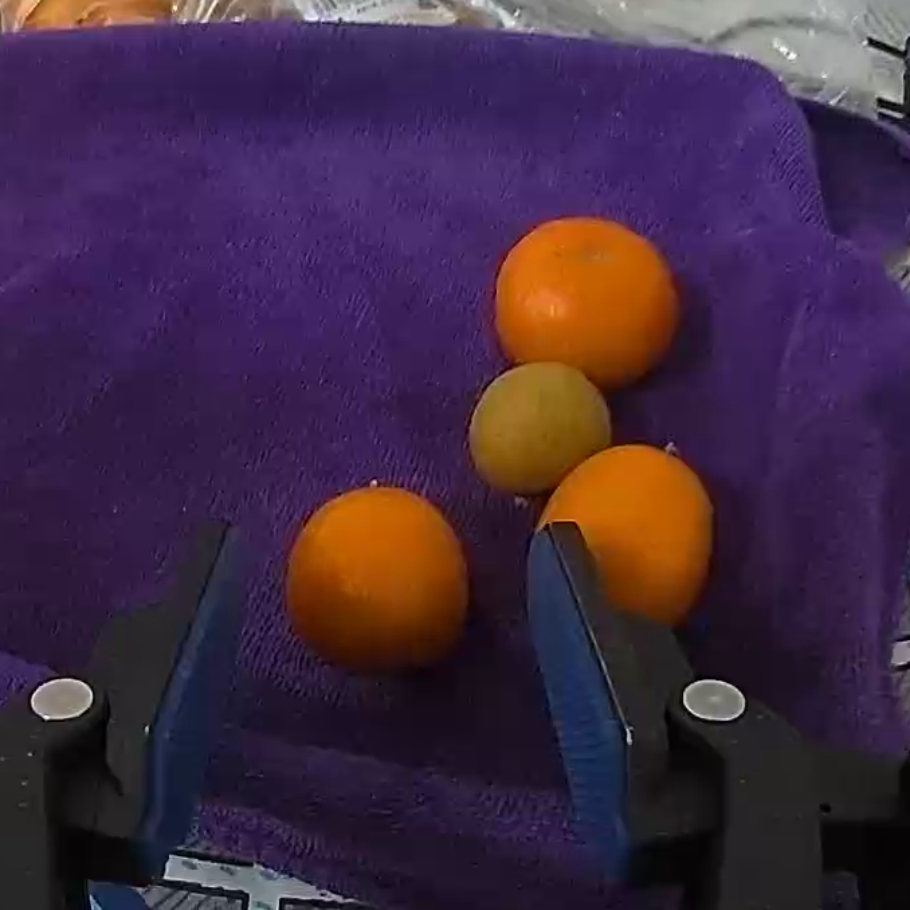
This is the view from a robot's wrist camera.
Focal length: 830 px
> Would the orange at (377, 576) go between two walls 14 mm apart? Reply YES or NO.
NO
> Of the purple towel at (265, 223) and the greenish fruit at (537, 427), which is a longer way from the camera?
the purple towel
> Checking: how far is the orange at (377, 576) from my camera right now in millimetres? A rough figure will do.
approx. 127 mm
